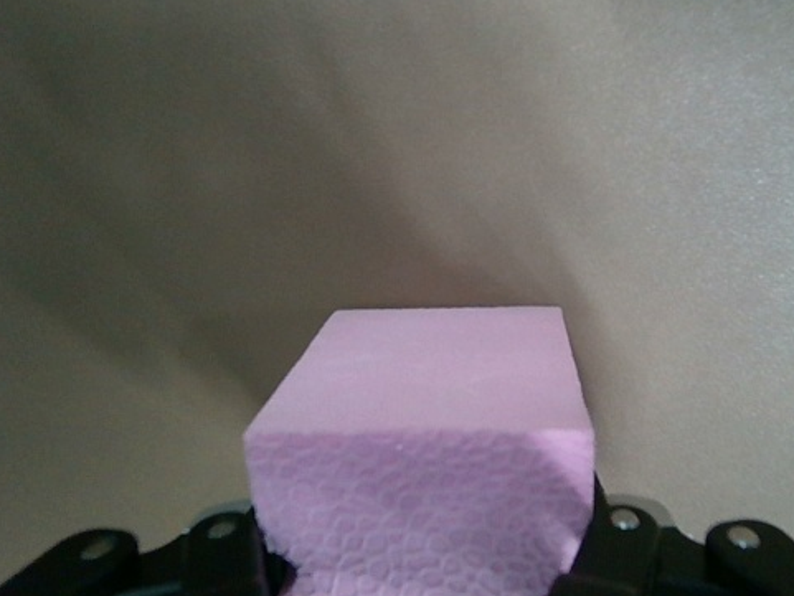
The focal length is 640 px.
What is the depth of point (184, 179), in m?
0.163
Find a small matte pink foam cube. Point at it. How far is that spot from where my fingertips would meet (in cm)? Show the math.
Where the fingertips would meet: pixel (443, 458), depth ≈ 16.4 cm
Small matte pink foam cube: pixel (421, 453), depth ≈ 10.4 cm
Forward = object depth - fingertip depth = 10.4 - 16.4 = -6.0 cm
Right of the fingertips ≈ 0.0 cm
Down from the fingertips ≈ -2.3 cm
Distance = √(forward² + right² + down²) = √((-6.0)² + 0.0² + (-2.3)²) = 6.4 cm
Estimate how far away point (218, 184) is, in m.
0.163
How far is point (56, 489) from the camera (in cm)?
18.6
